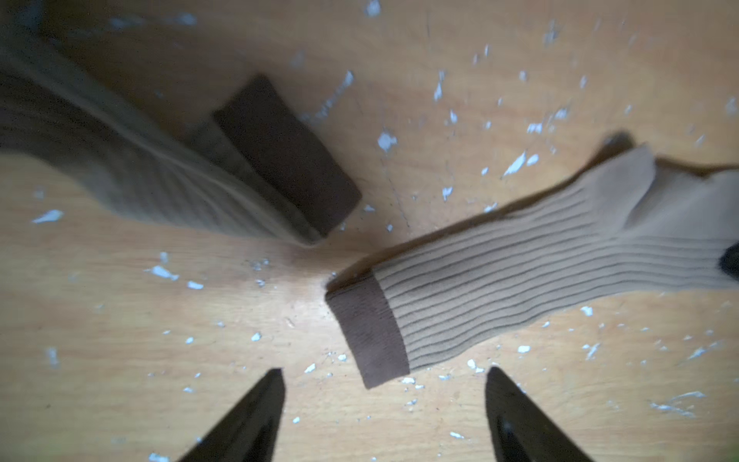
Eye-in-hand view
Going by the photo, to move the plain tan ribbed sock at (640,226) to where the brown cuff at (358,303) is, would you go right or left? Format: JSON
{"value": "left"}
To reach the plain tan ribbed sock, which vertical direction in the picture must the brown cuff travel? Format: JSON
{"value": "up"}
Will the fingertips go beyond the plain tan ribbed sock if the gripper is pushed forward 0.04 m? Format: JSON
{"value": false}
